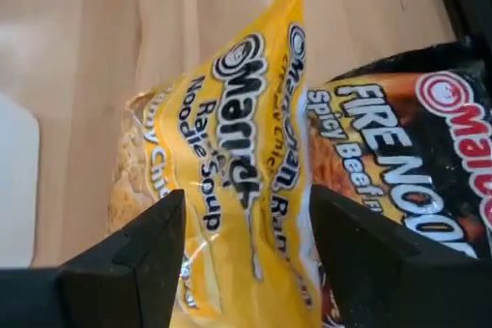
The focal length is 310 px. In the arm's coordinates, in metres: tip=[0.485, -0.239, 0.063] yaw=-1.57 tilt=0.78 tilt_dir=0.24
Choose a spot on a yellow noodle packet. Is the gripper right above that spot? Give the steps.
Yellow noodle packet: at (232, 173)
Going straight down, the gripper lands at: (242, 206)
Offset right in the picture ≈ -0.003 m
Offset up in the picture ≈ 0.012 m
Picture right, in the arm's axes = (cos(yaw), sin(yaw)) = (cos(-1.57), sin(-1.57)) = (0.001, -1.000)
Picture up, in the arm's axes = (-sin(yaw), cos(yaw)) = (1.000, 0.001)
Move = offset right × picture right + offset up × picture up = -0.003 × (0.001, -1.000) + 0.012 × (1.000, 0.001) = (0.012, 0.003) m
Goal = tip + move = (0.485, -0.239) + (0.012, 0.003) = (0.497, -0.236) m
Length of the move = √(0.012² + 0.003²) = 0.012 m
Lined up (within 0.02 m)? 0.012 < 0.02, so yes
